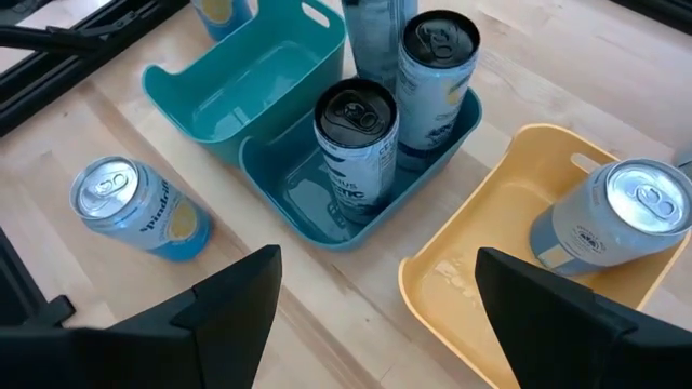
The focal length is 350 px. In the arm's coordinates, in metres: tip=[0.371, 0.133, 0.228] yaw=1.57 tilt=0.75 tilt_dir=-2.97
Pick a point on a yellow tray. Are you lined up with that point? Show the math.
Yellow tray: pixel (536, 173)
Spot straight below the gripper: (396, 308)
Offset right in the picture ≈ 0.144 m
Offset up in the picture ≈ 0.126 m
Picture right, in the arm's axes = (cos(yaw), sin(yaw)) = (cos(1.57), sin(1.57)) = (0.001, 1.000)
Picture up, in the arm's axes = (-sin(yaw), cos(yaw)) = (-1.000, 0.001)
Move = offset right · picture right + offset up · picture up = 0.144 · (0.001, 1.000) + 0.126 · (-1.000, 0.001) = (-0.126, 0.144) m
Goal = tip + move = (0.371, 0.133) + (-0.126, 0.144) = (0.245, 0.277) m
Distance to move = √((-0.126)² + 0.144²) = 0.191 m
Lined up (within 0.02 m)? 0.191 ≥ 0.02, so no
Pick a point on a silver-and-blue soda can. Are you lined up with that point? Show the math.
Silver-and-blue soda can: pixel (131, 205)
Spot straight below the gripper: (396, 308)
Offset right in the picture ≈ -0.192 m
Offset up in the picture ≈ 0.065 m
Picture right, in the arm's axes = (cos(yaw), sin(yaw)) = (cos(1.57), sin(1.57)) = (0.001, 1.000)
Picture up, in the arm's axes = (-sin(yaw), cos(yaw)) = (-1.000, 0.001)
Move = offset right · picture right + offset up · picture up = -0.192 · (0.001, 1.000) + 0.065 · (-1.000, 0.001) = (-0.065, -0.192) m
Goal = tip + move = (0.371, 0.133) + (-0.065, -0.192) = (0.306, -0.059) m
Distance to move = √((-0.065)² + (-0.192)²) = 0.203 m
Lined up (within 0.02 m)? 0.203 ≥ 0.02, so no
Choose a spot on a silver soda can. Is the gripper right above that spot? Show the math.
Silver soda can: pixel (621, 219)
Spot straight below the gripper: (396, 308)
Offset right in the picture ≈ 0.146 m
Offset up in the picture ≈ 0.045 m
Picture right, in the arm's axes = (cos(yaw), sin(yaw)) = (cos(1.57), sin(1.57)) = (0.001, 1.000)
Picture up, in the arm's axes = (-sin(yaw), cos(yaw)) = (-1.000, 0.001)
Move = offset right · picture right + offset up · picture up = 0.146 · (0.001, 1.000) + 0.045 · (-1.000, 0.001) = (-0.045, 0.146) m
Goal = tip + move = (0.371, 0.133) + (-0.045, 0.146) = (0.326, 0.279) m
Distance to move = √((-0.045)² + 0.146²) = 0.153 m
Lined up (within 0.02 m)? 0.153 ≥ 0.02, so no
